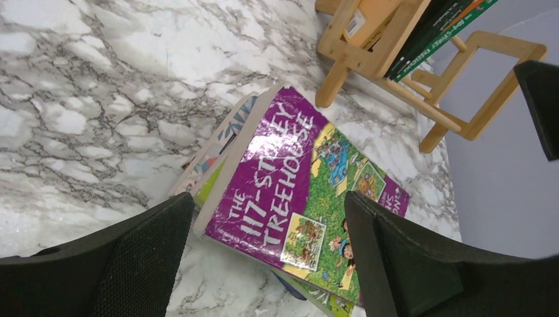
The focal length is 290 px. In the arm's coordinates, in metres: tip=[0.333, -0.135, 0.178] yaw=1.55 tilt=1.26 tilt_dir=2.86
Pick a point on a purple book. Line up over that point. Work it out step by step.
Purple book: at (297, 165)
Where the gripper would land: (216, 208)
Error right in the image ≈ 0.063 m
Error up in the image ≈ 0.039 m
Image right, in the arm's axes = (cos(yaw), sin(yaw)) = (cos(1.55), sin(1.55)) = (0.021, 1.000)
Image up, in the arm's axes = (-sin(yaw), cos(yaw)) = (-1.000, 0.021)
Move = error right × image right + error up × image up = 0.063 × (0.021, 1.000) + 0.039 × (-1.000, 0.021) = (-0.038, 0.064) m
Goal = tip + move = (0.333, -0.135) + (-0.038, 0.064) = (0.295, -0.071) m
Length of the move = √((-0.038)² + 0.064²) = 0.074 m
Already lined up (within 0.02 m)? 0.074 ≥ 0.02, so no
